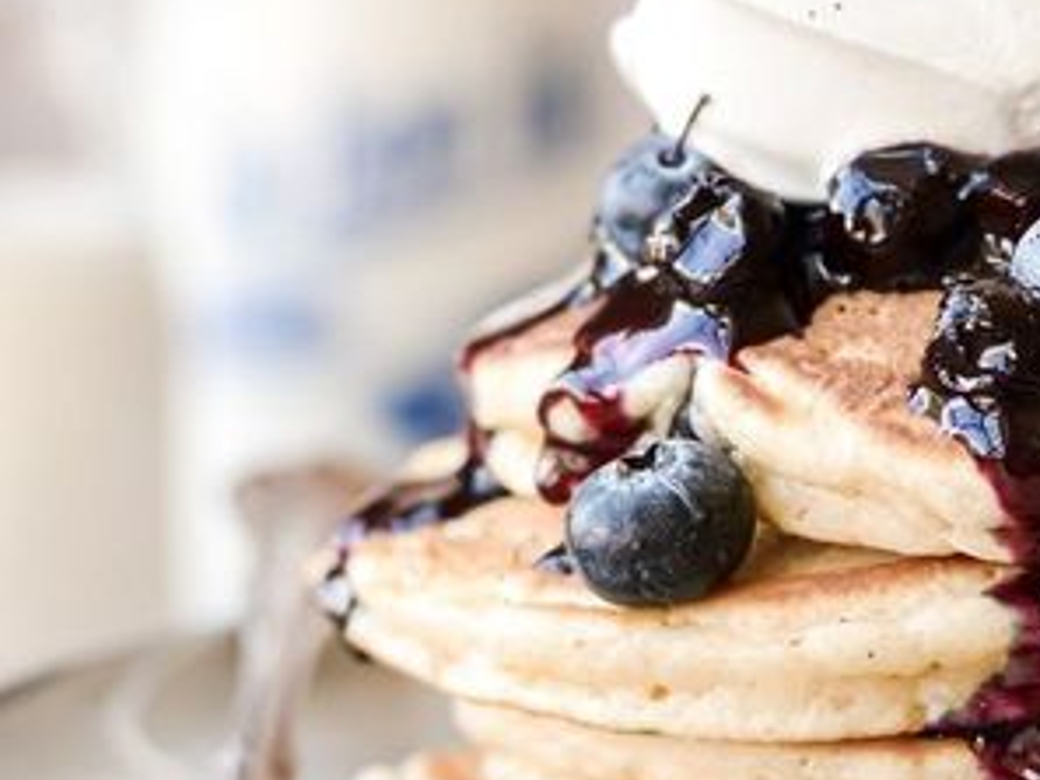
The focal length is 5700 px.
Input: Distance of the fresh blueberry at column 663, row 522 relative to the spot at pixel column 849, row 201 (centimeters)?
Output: 3.6 cm.
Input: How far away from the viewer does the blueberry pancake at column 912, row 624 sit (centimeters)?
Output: 45.9 cm.
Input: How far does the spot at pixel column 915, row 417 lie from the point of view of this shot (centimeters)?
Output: 46.0 cm.
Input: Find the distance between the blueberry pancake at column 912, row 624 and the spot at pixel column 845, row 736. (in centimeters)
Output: 1.2 cm.
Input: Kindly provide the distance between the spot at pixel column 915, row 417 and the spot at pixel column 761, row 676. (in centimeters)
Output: 2.5 cm.
